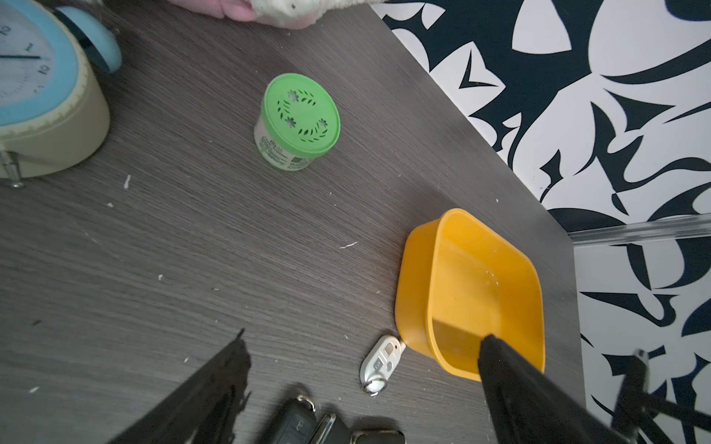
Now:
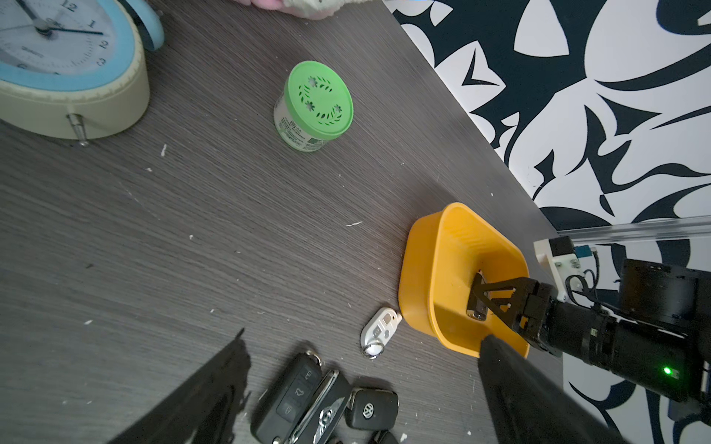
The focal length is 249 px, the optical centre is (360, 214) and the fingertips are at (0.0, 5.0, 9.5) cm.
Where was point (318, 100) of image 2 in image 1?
[300, 115]
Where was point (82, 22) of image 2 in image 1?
[17, 46]
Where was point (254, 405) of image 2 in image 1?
out of view
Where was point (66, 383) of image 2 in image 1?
out of view
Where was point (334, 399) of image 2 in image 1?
out of view
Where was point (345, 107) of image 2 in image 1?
[331, 121]
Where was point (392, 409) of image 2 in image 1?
out of view
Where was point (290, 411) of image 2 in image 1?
out of view
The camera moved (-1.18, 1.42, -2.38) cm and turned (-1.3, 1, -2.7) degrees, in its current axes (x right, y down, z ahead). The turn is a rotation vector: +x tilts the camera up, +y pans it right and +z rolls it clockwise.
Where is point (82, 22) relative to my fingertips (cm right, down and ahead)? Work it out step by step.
In image 1: (17, 46)
Lens distortion: small
Without the rotation = (17, 46) rotated by (1.3, -1, 2.7) degrees = (7, 16)
Shift in x = 7 − 82 = -75 px
Pixels from centre = 7 − 360 = -353 px
Depth = (focal length × move right − pixels from centre × move ahead) / shift = (249 × (-1.18) − (-353) × (-2.38)) / (-75) = (-293.82 − 840.14) / (-75) = -1133.96 / (-75) = 15.1 cm
Right of the camera ≈ -17.0 cm
Down from the camera ≈ -11.0 cm
From the fingertips = (right, down, depth) − fingertips = (-17.0, -11.0, 15.1) − (0.0, 5.0, 9.5) = (-17.0, -16.0, 5.6) cm
Between the fingers? no
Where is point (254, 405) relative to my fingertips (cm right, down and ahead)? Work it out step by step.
In image 1: out of view, so can't triangulate
Depth by eye ≈ 20.8 cm
Right of the camera ≈ -9.0 cm
Down from the camera ≈ 15.0 cm
From the fingertips = (right, down, depth) − fingertips = (-9.0, 15.0, 20.8) − (0.0, 5.0, 9.5) = (-9.0, 10.0, 11.3) cm
Between the fingers? no
